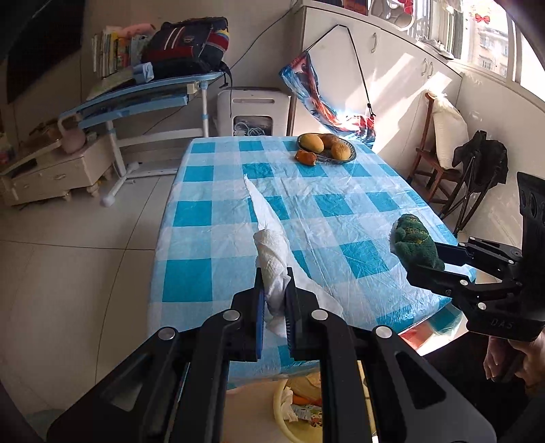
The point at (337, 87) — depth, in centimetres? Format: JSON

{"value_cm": 85}

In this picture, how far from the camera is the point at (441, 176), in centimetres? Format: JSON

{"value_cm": 92}

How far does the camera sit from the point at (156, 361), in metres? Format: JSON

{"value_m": 0.05}

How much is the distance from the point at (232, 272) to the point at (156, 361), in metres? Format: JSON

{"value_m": 0.18}

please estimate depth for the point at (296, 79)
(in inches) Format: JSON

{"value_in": 31}

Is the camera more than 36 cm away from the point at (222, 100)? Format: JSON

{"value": true}

